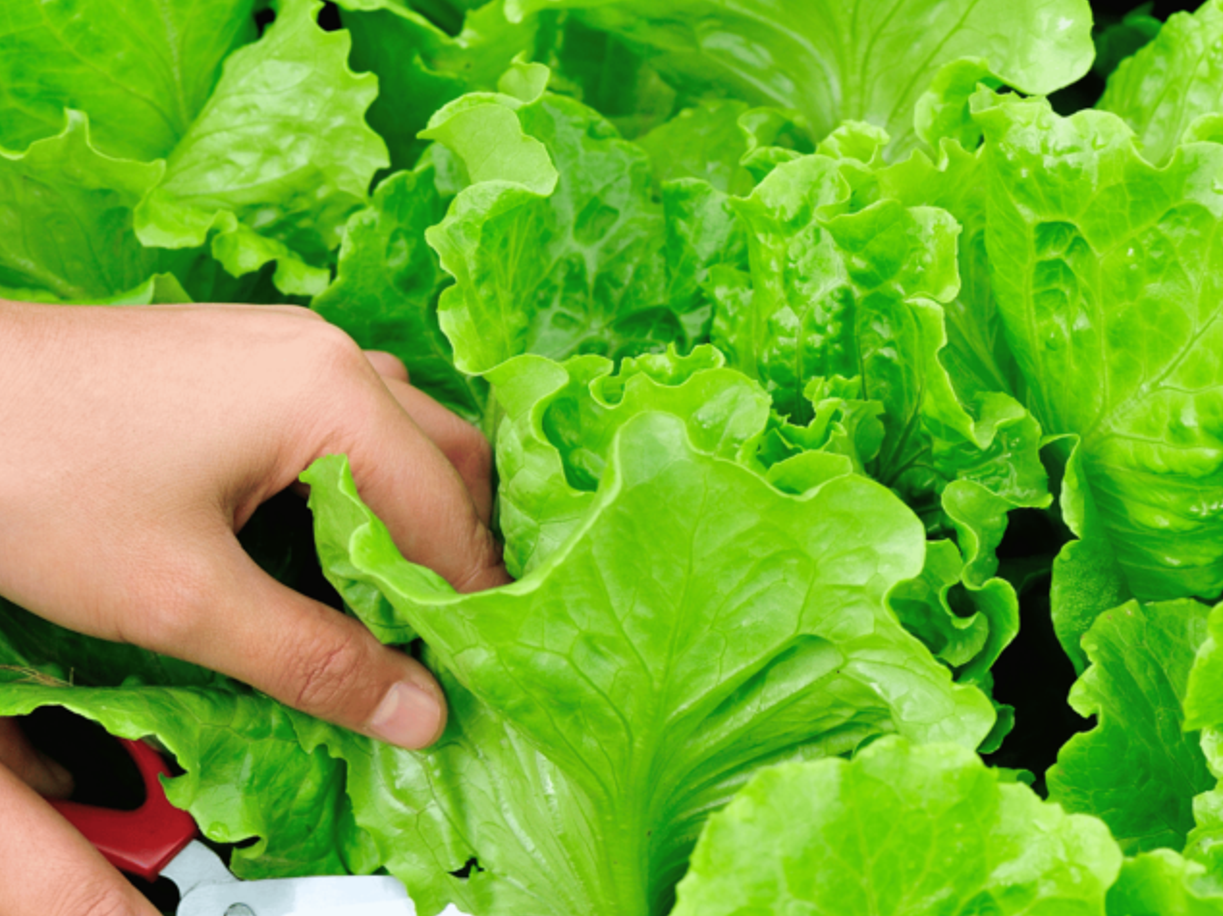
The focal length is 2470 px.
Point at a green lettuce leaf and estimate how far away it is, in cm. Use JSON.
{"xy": [631, 700], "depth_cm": 45.5}
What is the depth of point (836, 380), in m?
0.479
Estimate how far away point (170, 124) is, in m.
0.568
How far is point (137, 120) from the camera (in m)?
0.563
